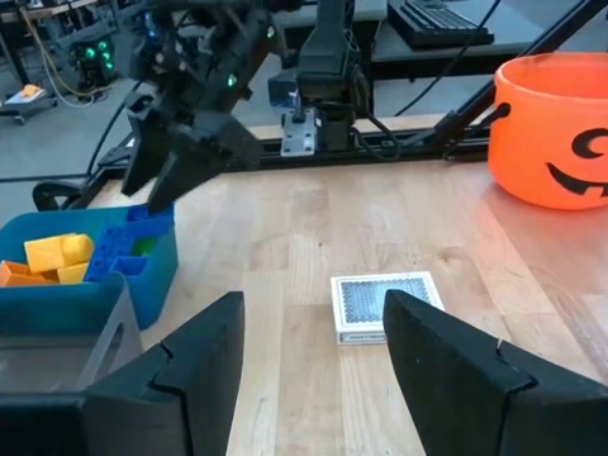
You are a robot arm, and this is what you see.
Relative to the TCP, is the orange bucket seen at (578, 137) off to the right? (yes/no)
Yes.
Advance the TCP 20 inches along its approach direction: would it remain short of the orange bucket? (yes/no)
No.
